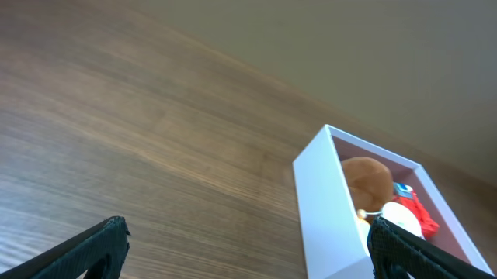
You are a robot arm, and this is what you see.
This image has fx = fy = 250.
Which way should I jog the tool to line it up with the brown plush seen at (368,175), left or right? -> For the brown plush seen at (368,175), it's right.
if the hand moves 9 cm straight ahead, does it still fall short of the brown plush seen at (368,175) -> Yes.
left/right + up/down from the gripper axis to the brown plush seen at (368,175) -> Go 16.0 cm right and 11.8 cm down.
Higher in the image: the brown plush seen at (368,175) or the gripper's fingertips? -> The brown plush seen at (368,175) is higher in the image.
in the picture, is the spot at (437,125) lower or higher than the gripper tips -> In the picture, the spot at (437,125) appears higher than the gripper tips.
